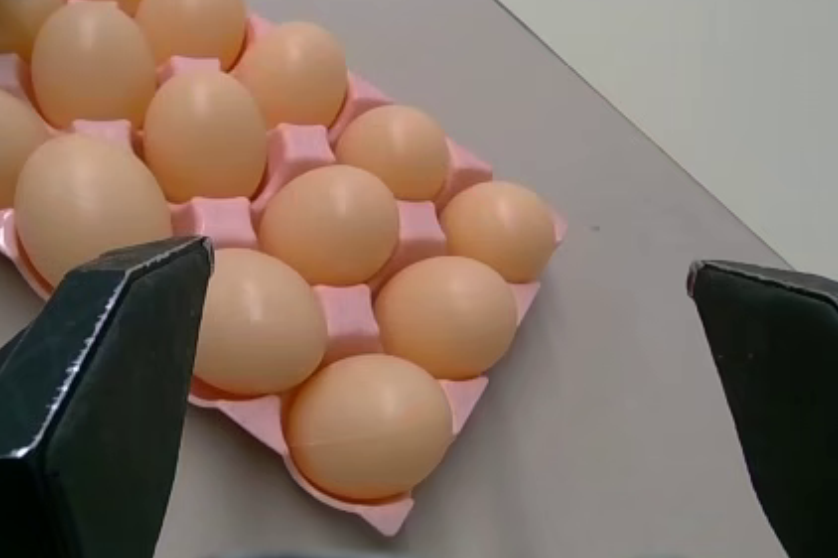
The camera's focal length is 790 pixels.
**Question:** quick one: x, y, z of the egg from the camera in centimetres? axes x right, y down, z forward.
**Answer:** (-0.7, 5.1, 20.1)

